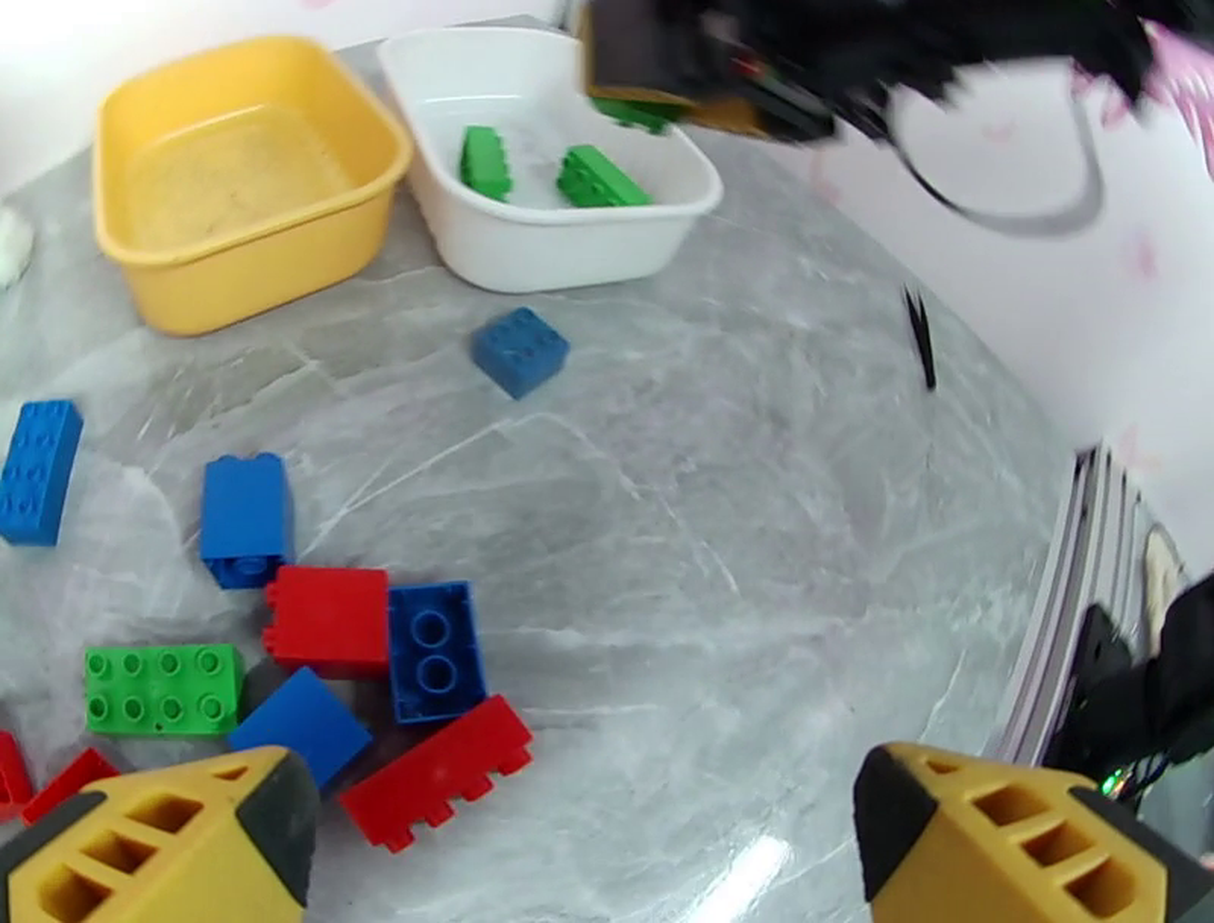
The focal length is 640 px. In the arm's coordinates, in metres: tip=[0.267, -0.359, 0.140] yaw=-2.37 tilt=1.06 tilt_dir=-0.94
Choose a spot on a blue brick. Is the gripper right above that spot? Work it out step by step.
Blue brick: at (521, 351)
Where the gripper would land: (498, 810)
Gap right in the image ≈ -0.005 m, ignoring height (the point only appears right of the landing spot because of the viewpoint)
Gap up in the image ≈ 0.189 m
Image right, in the arm's axes = (cos(yaw), sin(yaw)) = (cos(-2.37), sin(-2.37)) = (-0.717, -0.697)
Image up, in the arm's axes = (-sin(yaw), cos(yaw)) = (0.697, -0.717)
Move = gap right * image right + gap up * image up = -0.005 * (-0.717, -0.697) + 0.189 * (0.697, -0.717) = (0.135, -0.132) m
Target = tip + move = (0.267, -0.359) + (0.135, -0.132) = (0.402, -0.491) m
Distance to move = sqrt(0.135^2 + (-0.132)^2) = 0.189 m
Lined up (within 0.02 m)? 0.189 >= 0.02, so no
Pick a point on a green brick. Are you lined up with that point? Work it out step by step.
Green brick: at (179, 689)
Where the gripper would land: (498, 810)
Gap right in the image ≈ -0.117 m
Gap up in the image ≈ 0.023 m
Image right, in the arm's axes = (cos(yaw), sin(yaw)) = (cos(-2.37), sin(-2.37)) = (-0.717, -0.697)
Image up, in the arm's axes = (-sin(yaw), cos(yaw)) = (0.697, -0.717)
Move = gap right * image right + gap up * image up = -0.117 * (-0.717, -0.697) + 0.023 * (0.697, -0.717) = (0.100, 0.065) m
Target = tip + move = (0.267, -0.359) + (0.100, 0.065) = (0.367, -0.294) m
Distance to move = sqrt(0.100^2 + 0.065^2) = 0.119 m
Lined up (within 0.02 m)? 0.119 >= 0.02, so no
